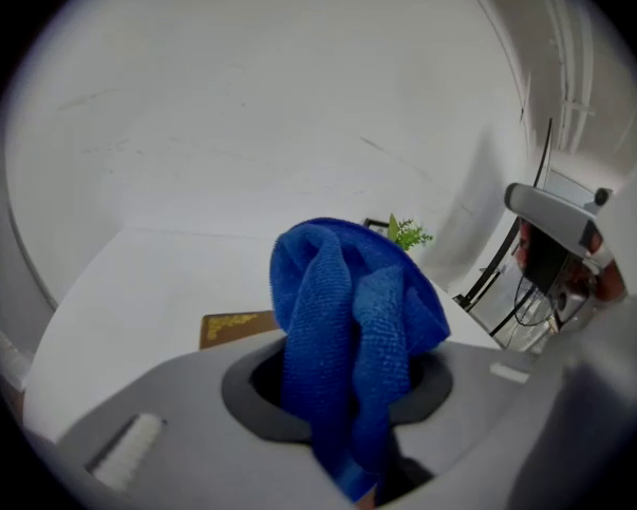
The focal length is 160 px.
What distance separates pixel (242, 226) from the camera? About 0.359 metres.
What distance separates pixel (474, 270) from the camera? About 1.639 metres.
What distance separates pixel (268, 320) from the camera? About 0.171 metres.
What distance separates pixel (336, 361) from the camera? About 0.061 metres.
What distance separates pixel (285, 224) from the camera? About 0.396 metres.
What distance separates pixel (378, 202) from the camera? About 0.461 metres.
